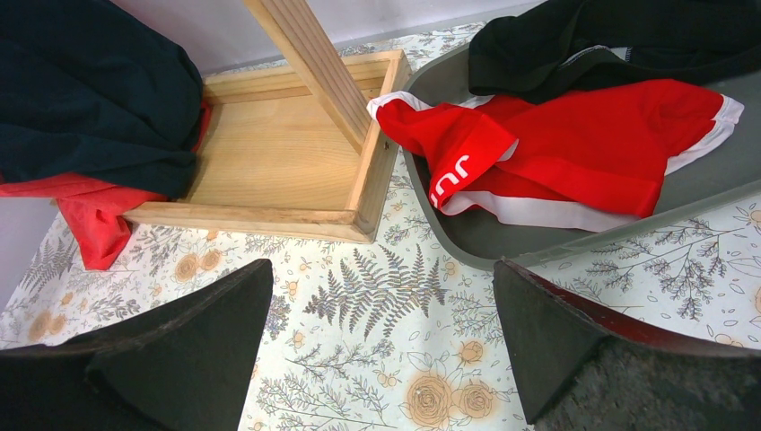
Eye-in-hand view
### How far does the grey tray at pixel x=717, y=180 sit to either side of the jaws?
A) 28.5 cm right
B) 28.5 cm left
A

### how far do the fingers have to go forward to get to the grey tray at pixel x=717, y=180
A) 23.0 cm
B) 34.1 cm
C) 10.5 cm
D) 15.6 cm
D

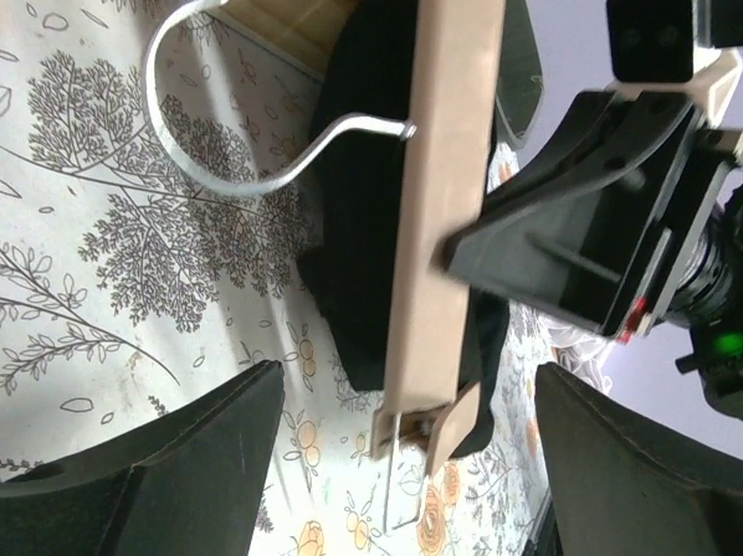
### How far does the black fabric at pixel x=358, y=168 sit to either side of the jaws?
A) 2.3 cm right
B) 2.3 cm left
B

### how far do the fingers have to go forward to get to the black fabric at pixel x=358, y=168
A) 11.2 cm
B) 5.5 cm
A

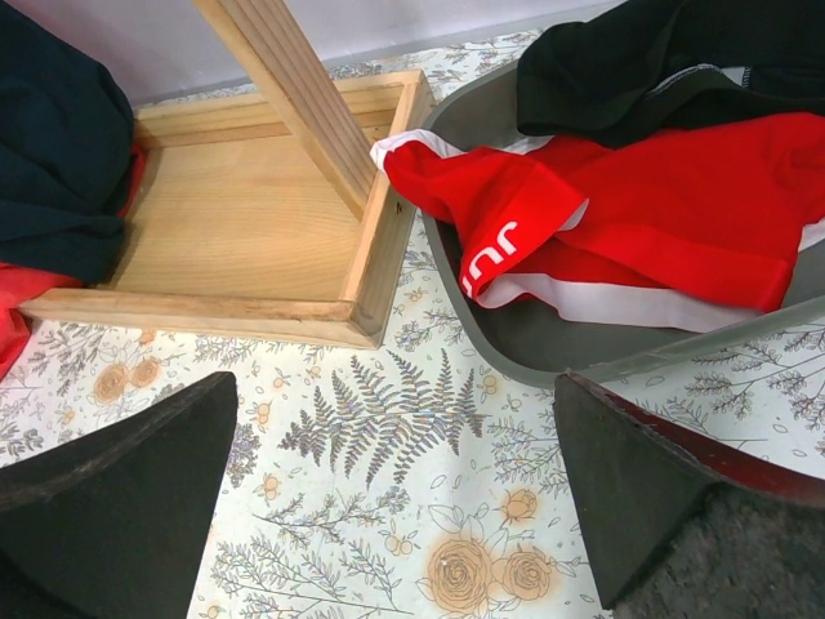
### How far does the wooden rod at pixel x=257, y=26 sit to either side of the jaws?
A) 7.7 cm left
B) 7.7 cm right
A

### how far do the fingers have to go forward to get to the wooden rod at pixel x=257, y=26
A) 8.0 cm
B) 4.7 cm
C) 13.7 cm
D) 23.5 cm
D

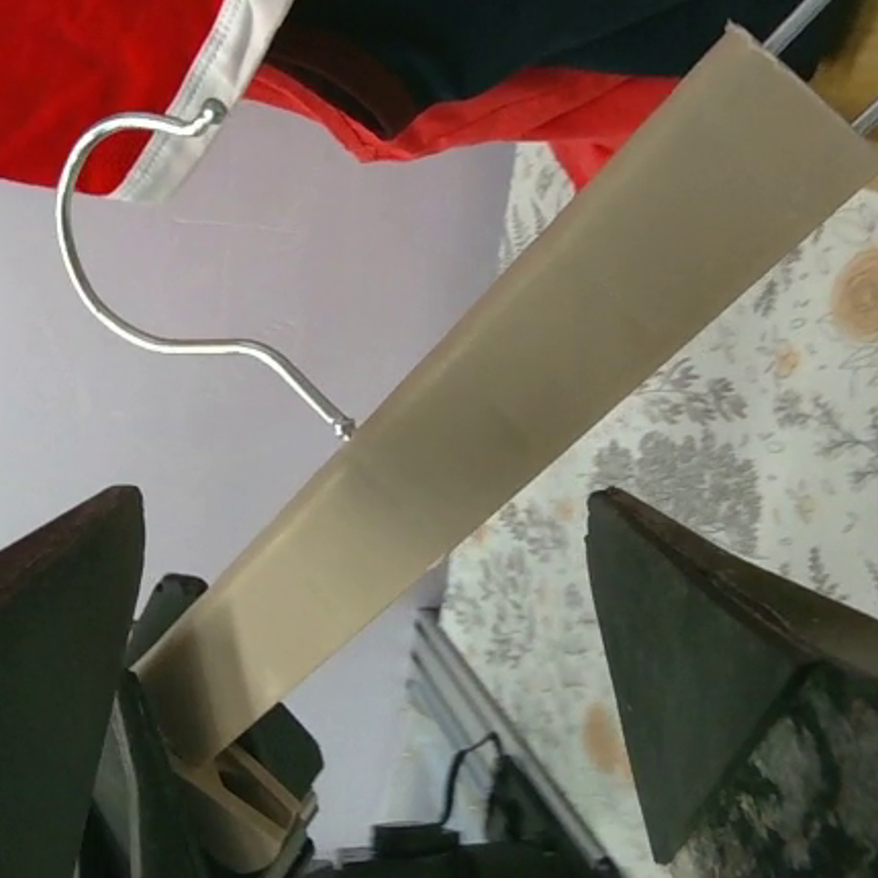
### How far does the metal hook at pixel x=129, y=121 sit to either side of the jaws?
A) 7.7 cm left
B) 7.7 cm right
A

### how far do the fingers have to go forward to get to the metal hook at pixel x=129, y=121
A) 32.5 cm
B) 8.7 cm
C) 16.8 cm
C

